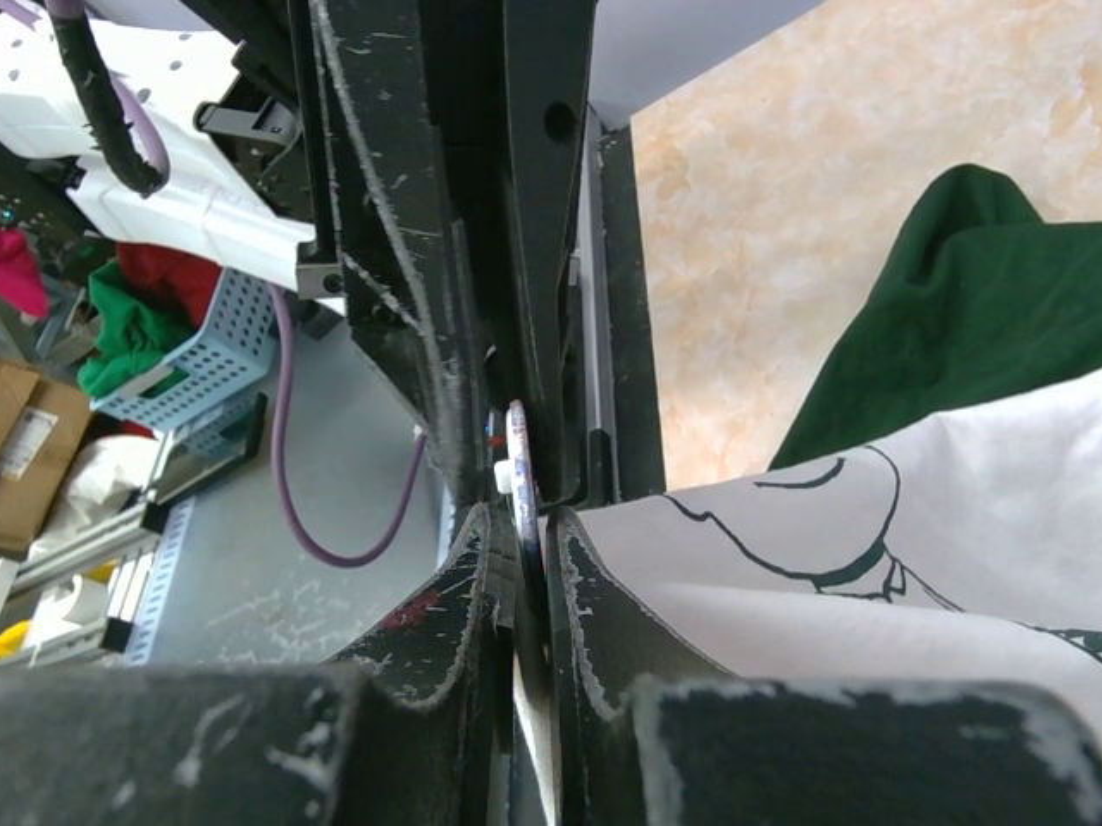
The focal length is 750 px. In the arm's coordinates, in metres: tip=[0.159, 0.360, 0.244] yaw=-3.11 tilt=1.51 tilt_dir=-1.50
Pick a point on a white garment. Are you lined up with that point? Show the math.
White garment: at (1047, 534)
Where the gripper would land if lowered vertically: (852, 745)
Offset right in the picture ≈ 0.096 m
Offset up in the picture ≈ 0.058 m
Picture right, in the arm's axes = (cos(yaw), sin(yaw)) = (cos(-3.11), sin(-3.11)) = (-1.000, -0.032)
Picture up, in the arm's axes = (-sin(yaw), cos(yaw)) = (0.032, -1.000)
Move = offset right · picture right + offset up · picture up = 0.096 · (-1.000, -0.032) + 0.058 · (0.032, -1.000) = (-0.094, -0.061) m
New position = tip + move = (0.159, 0.360) + (-0.094, -0.061) = (0.065, 0.299) m
Length of the move = √((-0.094)² + (-0.061)²) = 0.112 m
Lined up (within 0.02 m)? 0.112 ≥ 0.02, so no
